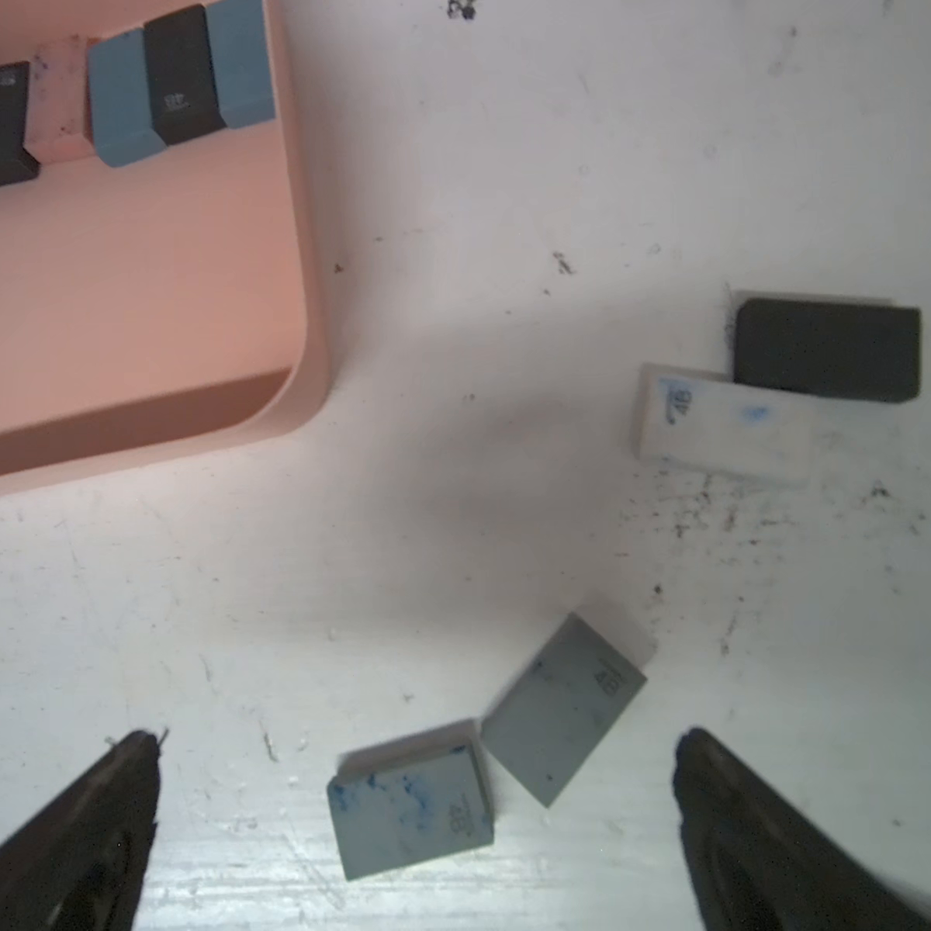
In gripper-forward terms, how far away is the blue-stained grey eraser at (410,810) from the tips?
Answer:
Approximately 0.030 metres
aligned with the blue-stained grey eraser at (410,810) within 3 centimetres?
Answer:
No
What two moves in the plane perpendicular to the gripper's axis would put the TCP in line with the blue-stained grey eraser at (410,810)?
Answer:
Left by 0.003 metres and down by 0.063 metres
